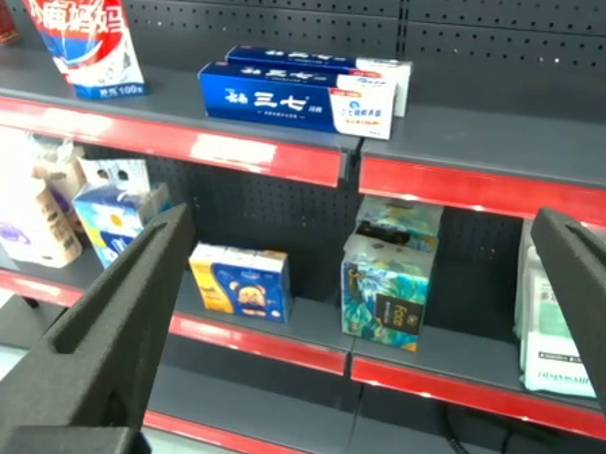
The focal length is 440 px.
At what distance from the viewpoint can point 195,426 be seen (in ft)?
3.384

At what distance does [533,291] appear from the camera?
27.42 inches

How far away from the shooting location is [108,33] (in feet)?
1.803

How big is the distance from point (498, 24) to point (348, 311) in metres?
0.487

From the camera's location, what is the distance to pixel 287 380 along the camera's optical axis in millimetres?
1106

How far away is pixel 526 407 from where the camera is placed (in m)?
0.670

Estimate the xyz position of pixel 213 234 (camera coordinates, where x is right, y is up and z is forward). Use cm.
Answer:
(-19.2, -1.7, 98.9)

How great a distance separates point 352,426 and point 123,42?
0.884m

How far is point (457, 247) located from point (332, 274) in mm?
278

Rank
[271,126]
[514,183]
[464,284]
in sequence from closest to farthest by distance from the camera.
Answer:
1. [514,183]
2. [271,126]
3. [464,284]

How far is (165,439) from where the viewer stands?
1150 mm

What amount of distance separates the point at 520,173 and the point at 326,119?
21.8 centimetres

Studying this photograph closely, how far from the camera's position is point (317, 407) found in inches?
41.33

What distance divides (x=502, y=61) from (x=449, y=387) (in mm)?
514

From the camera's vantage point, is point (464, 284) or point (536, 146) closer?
point (536, 146)

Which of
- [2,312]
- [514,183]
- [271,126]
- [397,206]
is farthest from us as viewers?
[2,312]

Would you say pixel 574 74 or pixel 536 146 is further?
pixel 574 74

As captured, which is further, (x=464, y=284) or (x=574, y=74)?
(x=464, y=284)

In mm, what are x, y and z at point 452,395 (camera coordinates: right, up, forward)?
(246, -276, 703)

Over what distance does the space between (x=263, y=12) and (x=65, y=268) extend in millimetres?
629

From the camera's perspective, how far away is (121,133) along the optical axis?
57.3cm

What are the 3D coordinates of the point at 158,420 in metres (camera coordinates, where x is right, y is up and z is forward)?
(-0.335, -0.458, 1.058)

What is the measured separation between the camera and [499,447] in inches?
37.81
